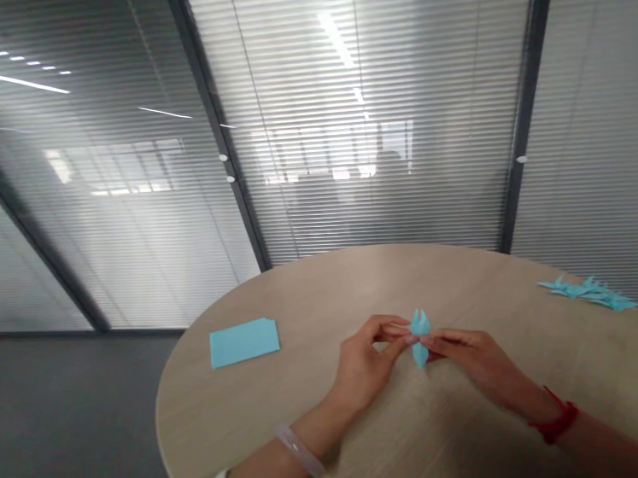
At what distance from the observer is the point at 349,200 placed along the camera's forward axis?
9.553ft

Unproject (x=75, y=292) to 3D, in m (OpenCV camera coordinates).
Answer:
(-1.327, 0.396, 1.758)

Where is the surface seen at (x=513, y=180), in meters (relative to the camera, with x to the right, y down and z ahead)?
(0.743, -0.299, 0.941)

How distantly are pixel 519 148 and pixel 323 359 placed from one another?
109.4 centimetres

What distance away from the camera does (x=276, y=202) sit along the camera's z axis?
312.9cm

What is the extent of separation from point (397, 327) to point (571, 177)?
1130mm

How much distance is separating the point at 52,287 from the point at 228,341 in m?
1.737

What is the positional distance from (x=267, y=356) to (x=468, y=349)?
31.8cm

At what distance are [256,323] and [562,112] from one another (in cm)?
128.8

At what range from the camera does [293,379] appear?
40.1cm

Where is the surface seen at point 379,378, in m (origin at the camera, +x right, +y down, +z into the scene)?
(0.065, 0.197, 0.280)

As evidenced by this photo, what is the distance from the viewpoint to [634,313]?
0.402 metres

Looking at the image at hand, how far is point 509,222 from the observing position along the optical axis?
102.7cm

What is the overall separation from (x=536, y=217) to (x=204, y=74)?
1416 mm

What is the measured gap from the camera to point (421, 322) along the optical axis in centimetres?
31.6

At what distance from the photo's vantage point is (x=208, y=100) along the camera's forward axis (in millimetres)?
1081

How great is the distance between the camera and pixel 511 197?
38.56 inches

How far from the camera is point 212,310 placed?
0.639 metres

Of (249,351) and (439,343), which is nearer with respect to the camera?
(439,343)
